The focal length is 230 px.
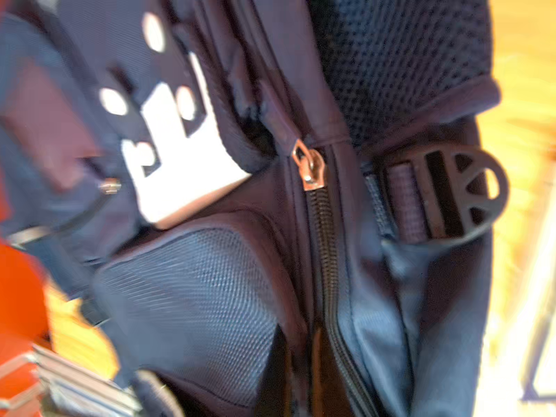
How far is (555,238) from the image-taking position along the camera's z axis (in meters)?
0.163

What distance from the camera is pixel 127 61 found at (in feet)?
0.496

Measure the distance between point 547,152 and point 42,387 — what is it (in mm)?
748

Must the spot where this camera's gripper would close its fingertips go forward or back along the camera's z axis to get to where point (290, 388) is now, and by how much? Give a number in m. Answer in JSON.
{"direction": "back", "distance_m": 0.029}

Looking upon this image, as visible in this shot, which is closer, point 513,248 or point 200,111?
point 200,111

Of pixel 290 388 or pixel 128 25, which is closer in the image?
pixel 290 388

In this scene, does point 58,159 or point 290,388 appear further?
point 58,159

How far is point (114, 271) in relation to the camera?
173 mm

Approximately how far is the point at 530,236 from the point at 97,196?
354 millimetres

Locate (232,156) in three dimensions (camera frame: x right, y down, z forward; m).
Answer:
(-0.021, -0.024, 0.115)

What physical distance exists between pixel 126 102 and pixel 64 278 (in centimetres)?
19.0

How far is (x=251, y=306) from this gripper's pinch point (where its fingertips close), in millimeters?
26

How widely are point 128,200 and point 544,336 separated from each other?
36.4cm

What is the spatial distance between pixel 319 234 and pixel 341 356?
0.046m

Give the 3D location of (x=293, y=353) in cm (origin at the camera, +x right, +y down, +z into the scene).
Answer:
(0.6, 4.6, 8.1)

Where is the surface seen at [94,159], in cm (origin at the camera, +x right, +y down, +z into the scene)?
(-14.9, -3.8, 20.5)

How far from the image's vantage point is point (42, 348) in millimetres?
423

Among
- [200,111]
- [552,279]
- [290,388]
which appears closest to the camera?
[290,388]

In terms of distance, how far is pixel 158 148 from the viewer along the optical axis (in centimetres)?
15.1

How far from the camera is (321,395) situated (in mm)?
62

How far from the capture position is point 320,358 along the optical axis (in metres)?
0.073

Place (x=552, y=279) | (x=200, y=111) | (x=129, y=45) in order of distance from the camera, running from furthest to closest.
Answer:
(x=552, y=279), (x=129, y=45), (x=200, y=111)

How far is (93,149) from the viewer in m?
0.203

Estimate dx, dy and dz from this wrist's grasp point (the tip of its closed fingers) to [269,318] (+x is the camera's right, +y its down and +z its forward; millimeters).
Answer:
(-12, -3, 9)

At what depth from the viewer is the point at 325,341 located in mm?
81

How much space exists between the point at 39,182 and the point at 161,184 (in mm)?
169

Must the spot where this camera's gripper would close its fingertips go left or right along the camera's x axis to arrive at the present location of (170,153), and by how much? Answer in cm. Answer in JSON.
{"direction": "left", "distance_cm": 7.1}
